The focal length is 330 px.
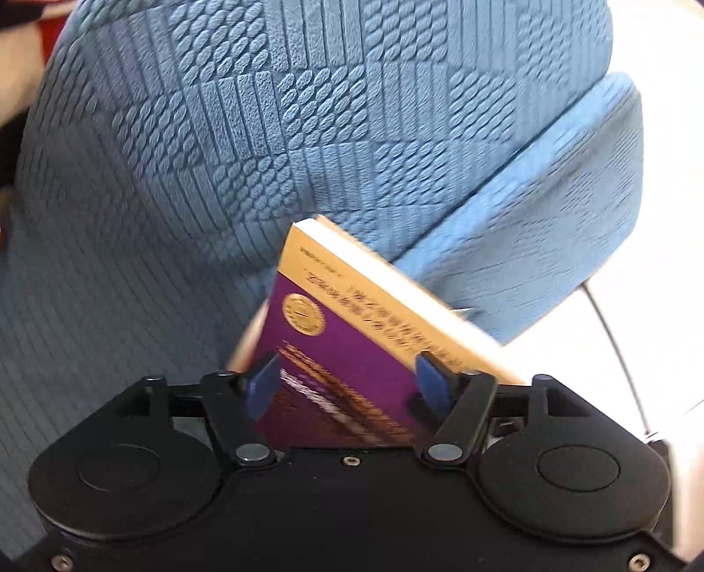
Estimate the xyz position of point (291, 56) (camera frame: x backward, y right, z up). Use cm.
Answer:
(-18.3, -4.0, 14.6)

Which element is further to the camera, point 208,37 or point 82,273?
point 82,273

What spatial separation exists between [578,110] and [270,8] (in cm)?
28.4

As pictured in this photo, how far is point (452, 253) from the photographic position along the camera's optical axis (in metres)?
0.333

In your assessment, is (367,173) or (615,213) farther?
(615,213)

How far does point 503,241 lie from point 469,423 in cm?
32.9

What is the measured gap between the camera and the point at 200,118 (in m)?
0.203

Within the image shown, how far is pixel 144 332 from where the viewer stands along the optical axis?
0.234m

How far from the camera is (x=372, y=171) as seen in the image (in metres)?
0.273

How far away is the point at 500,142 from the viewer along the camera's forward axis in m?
0.265

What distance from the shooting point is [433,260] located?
0.328 metres

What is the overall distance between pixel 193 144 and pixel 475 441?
0.252m

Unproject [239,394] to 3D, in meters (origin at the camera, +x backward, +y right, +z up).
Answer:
(-0.091, -0.034, -0.036)

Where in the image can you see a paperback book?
(352, 335)

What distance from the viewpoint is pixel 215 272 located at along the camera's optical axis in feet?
1.011

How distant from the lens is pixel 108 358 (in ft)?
0.646

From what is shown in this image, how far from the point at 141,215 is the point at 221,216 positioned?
7.5cm
